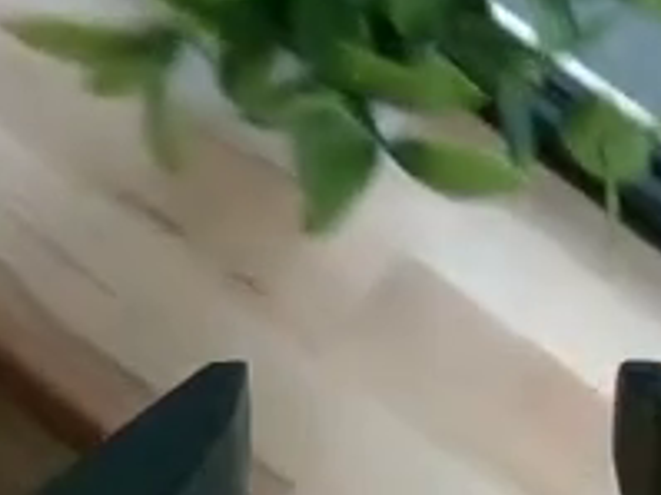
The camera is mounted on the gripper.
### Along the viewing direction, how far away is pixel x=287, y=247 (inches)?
About 12.1 in

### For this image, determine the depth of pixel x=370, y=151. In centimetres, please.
About 21.0 cm

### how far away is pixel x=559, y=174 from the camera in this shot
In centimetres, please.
About 33.5 cm

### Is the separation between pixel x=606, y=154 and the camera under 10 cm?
Nope

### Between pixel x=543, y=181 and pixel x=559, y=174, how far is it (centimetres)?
About 0.6 cm

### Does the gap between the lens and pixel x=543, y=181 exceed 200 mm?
Yep

